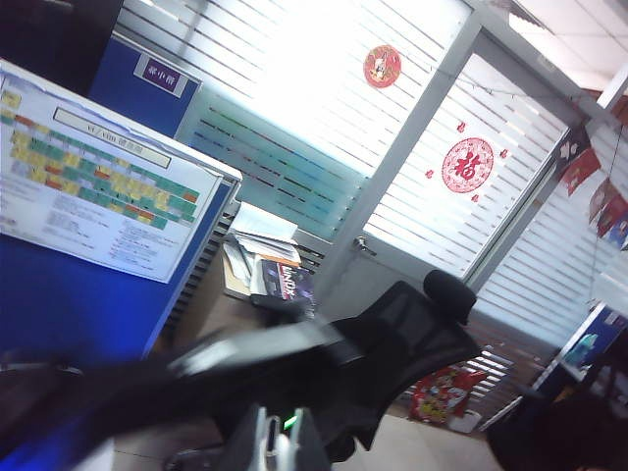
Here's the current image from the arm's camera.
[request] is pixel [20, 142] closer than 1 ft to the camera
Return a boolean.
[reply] false
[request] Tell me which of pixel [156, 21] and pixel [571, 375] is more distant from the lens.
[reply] pixel [571, 375]
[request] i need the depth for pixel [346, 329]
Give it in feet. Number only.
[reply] 5.3
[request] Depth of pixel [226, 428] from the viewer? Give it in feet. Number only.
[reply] 4.0
